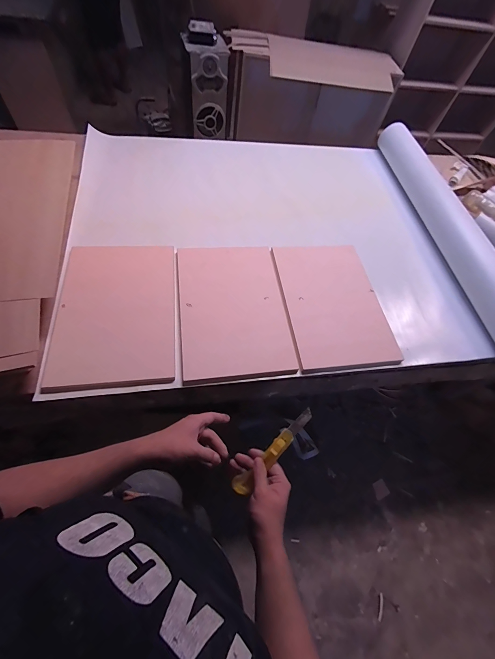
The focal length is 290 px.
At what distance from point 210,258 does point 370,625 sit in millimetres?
1612

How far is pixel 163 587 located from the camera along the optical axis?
243 millimetres

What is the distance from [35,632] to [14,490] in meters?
0.285

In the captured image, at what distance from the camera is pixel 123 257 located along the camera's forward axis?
2.974ft

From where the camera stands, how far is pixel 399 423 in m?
1.594

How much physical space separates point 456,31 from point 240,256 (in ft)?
7.085

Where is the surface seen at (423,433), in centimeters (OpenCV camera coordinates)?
(96.0, 56.9, 157.0)

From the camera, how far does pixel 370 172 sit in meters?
1.418

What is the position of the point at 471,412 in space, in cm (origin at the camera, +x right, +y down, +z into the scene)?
(121.9, 45.2, 157.0)

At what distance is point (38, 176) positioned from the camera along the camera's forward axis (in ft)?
3.006

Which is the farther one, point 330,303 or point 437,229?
point 437,229

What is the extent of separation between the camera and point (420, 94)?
207.9 cm

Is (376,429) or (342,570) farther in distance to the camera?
(376,429)

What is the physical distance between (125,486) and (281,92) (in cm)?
223.1

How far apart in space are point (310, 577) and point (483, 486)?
3.207 feet

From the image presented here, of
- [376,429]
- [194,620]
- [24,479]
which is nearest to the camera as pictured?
[194,620]

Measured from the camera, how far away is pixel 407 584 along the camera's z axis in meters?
1.253

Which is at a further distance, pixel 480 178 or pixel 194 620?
pixel 480 178

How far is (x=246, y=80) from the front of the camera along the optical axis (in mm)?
1848

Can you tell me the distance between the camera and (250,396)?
1.085 metres

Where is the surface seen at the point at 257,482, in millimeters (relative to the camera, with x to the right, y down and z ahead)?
(18, 259, 488)

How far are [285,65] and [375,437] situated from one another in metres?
2.197

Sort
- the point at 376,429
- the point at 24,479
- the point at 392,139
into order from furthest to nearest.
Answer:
1. the point at 376,429
2. the point at 392,139
3. the point at 24,479
